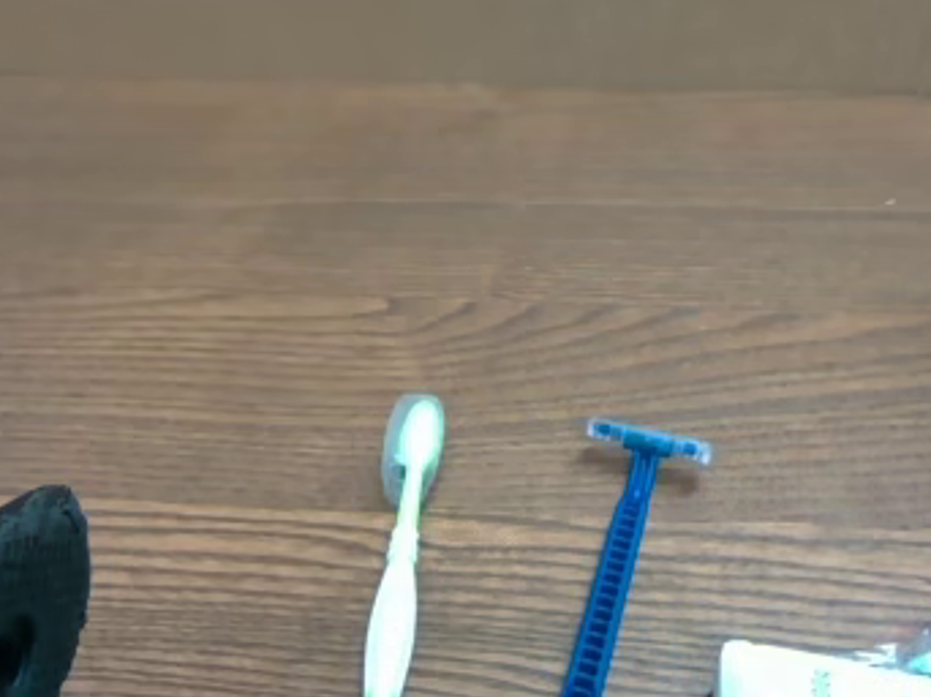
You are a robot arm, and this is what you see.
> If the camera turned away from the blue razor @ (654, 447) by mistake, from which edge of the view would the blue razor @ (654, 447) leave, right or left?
Right.
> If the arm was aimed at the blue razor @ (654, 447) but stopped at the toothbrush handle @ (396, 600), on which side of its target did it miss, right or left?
Left.
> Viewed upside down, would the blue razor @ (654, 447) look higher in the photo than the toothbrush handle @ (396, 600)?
No.
